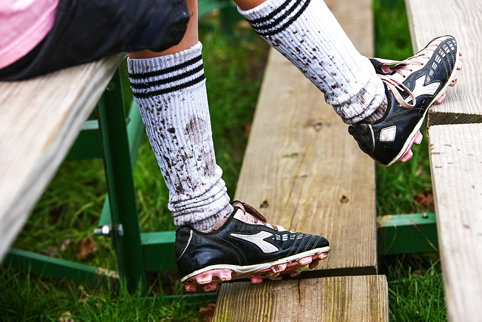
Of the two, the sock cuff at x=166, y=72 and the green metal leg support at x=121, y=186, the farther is the green metal leg support.
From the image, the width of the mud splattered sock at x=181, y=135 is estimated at 0.09 m.
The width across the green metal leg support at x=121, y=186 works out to 0.05 m.
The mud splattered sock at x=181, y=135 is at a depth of 1.28 m.
